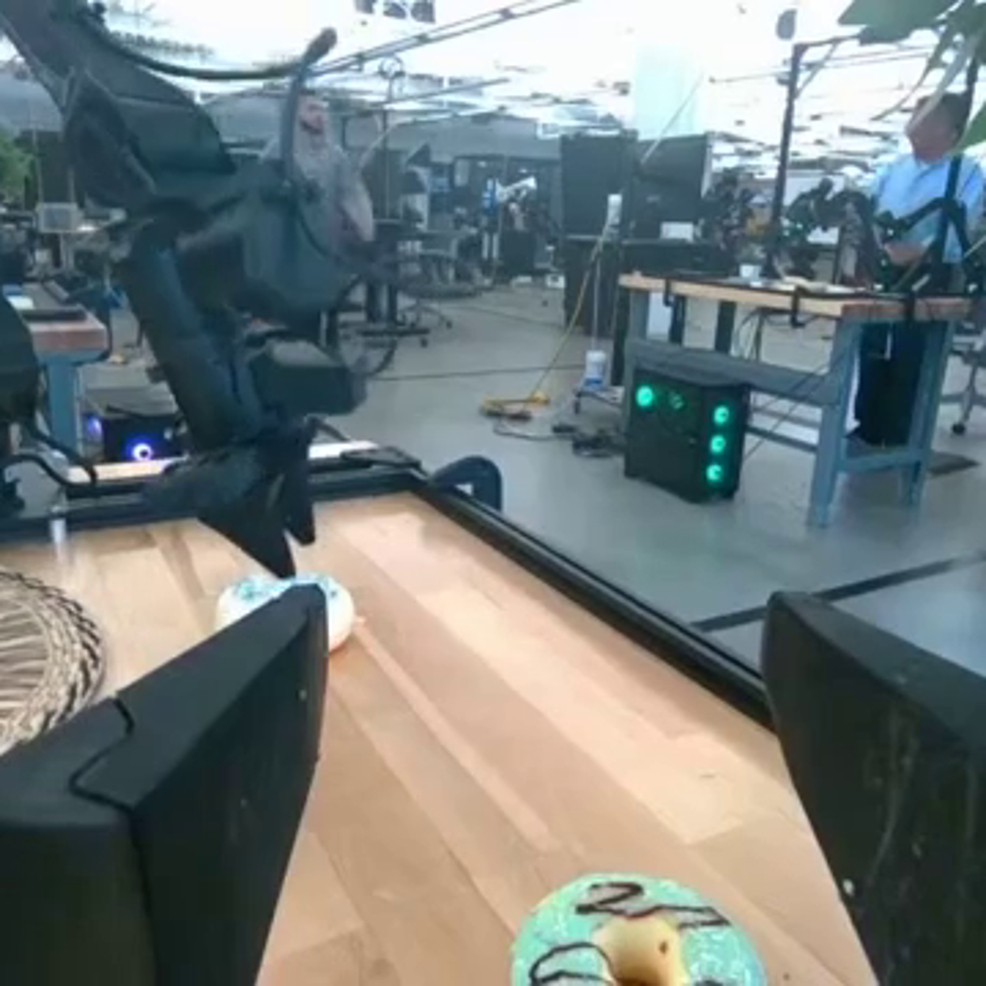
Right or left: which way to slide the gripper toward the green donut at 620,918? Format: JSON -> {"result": "right"}
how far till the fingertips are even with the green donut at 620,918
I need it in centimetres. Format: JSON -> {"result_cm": 13.5}
